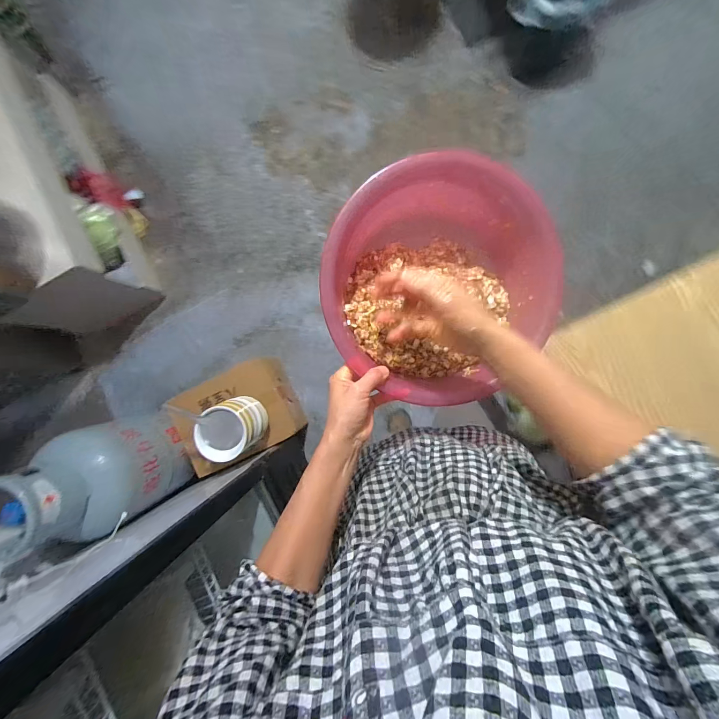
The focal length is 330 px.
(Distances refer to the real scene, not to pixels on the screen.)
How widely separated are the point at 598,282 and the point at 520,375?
1.24 m

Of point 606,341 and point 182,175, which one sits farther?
point 182,175

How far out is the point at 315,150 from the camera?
4.594 ft

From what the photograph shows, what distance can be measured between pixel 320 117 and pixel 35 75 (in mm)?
1132

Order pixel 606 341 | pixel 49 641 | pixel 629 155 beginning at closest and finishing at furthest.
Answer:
pixel 49 641, pixel 606 341, pixel 629 155

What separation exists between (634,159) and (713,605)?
1.70 meters

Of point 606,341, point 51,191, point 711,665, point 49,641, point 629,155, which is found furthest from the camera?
point 629,155

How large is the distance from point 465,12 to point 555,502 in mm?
2038

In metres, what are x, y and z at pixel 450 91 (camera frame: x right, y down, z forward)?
(0.370, -1.085, 1.338)

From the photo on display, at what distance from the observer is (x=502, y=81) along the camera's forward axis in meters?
1.28

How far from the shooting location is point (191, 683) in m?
0.26

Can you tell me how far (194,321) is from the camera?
138.5cm

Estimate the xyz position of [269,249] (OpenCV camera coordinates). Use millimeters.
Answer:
(-376, -456, 1376)

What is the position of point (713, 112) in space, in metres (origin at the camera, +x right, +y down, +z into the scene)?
(1.366, -0.952, 1.276)

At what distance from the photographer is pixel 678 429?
581 mm

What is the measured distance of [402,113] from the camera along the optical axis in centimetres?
137.8

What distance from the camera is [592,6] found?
1.06 metres

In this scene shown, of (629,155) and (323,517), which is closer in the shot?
(323,517)

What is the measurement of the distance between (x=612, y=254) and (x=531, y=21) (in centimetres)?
86.9

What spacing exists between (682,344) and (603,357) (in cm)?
13.3

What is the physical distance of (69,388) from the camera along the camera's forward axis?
1.53m

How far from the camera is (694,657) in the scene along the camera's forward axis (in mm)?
148

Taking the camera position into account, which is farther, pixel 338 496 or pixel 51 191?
pixel 51 191
